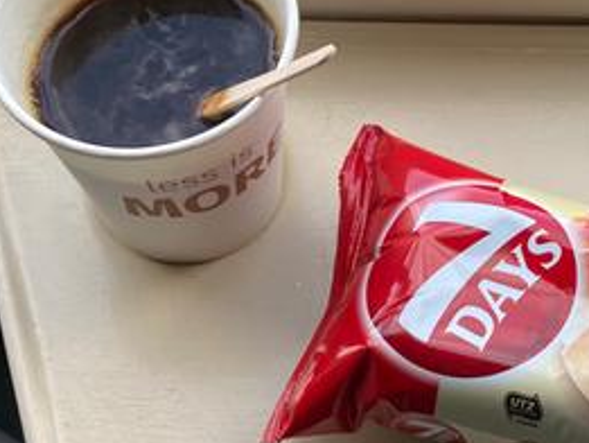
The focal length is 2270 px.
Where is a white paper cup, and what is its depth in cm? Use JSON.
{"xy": [165, 175], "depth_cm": 58.1}
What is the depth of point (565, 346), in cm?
58.5
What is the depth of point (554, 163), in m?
0.654
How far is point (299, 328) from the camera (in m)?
0.627
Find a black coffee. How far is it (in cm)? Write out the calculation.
Position in the image: (150, 59)
Opposite edges: (37, 102), (265, 16)
Size in pixels = √((265 - 37)² + (102 - 16)²) = 244 px
Actual size ≈ 6.5 cm
Distance from the camera = focal length × actual size / size in pixels = 2270 × 6.5 / 244 = 60.5 cm
